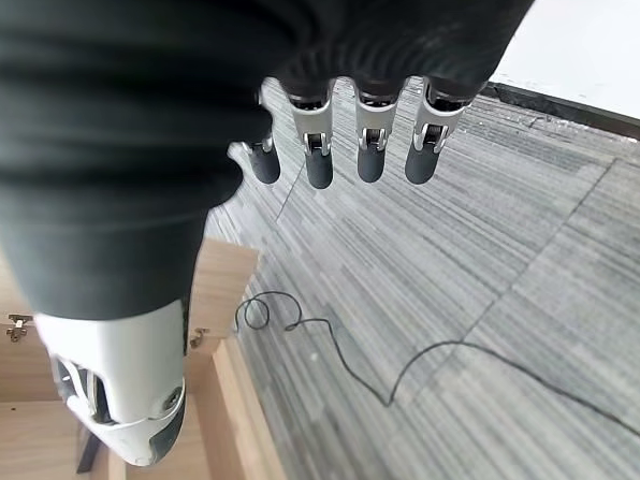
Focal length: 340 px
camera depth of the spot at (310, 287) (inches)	45.3
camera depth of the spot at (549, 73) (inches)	24.8
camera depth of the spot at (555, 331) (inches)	22.8
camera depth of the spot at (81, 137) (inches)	1.8
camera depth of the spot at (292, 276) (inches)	49.3
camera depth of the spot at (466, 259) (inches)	29.1
